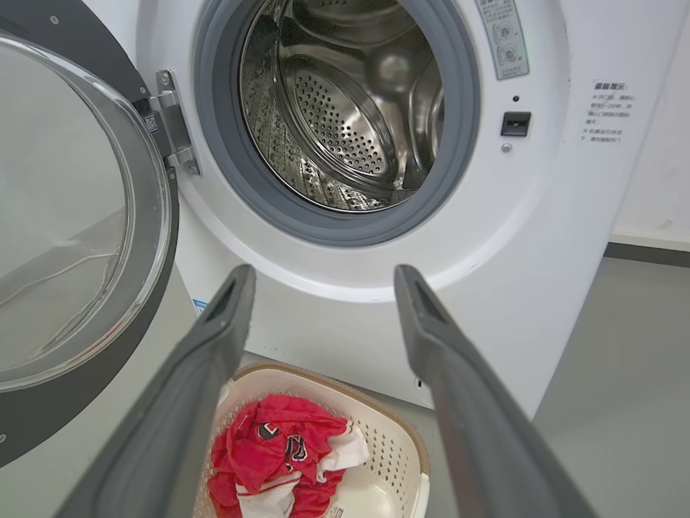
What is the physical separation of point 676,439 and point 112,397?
98.6 cm

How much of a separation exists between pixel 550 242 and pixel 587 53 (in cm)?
16.9

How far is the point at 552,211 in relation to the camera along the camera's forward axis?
1.144 ft

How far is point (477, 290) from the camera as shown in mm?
429

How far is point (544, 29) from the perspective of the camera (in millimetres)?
287

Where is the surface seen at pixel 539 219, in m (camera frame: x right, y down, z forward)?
(0.188, -0.039, 0.357)

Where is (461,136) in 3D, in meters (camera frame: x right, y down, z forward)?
(0.113, -0.121, 0.355)

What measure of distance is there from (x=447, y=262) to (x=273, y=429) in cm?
32.1

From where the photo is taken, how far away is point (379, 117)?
2.454ft

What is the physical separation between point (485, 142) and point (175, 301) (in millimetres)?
823

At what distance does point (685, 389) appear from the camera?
63.3cm

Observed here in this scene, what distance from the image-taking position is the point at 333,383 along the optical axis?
50.4 cm

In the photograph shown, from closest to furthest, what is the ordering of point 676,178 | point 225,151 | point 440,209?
1. point 440,209
2. point 225,151
3. point 676,178

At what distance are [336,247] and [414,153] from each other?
0.384 m

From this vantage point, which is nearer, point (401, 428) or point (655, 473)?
point (401, 428)

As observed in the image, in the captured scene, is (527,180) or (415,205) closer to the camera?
(527,180)

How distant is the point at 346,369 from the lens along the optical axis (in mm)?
617

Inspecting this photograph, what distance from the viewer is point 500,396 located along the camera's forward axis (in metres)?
0.071

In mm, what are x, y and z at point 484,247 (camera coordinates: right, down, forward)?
(154, -13, 407)

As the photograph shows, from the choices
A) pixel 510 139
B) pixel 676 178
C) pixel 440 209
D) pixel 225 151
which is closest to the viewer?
pixel 510 139

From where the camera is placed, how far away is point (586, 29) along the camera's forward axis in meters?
0.266

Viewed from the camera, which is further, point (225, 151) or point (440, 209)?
point (225, 151)

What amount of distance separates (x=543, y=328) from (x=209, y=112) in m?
0.489
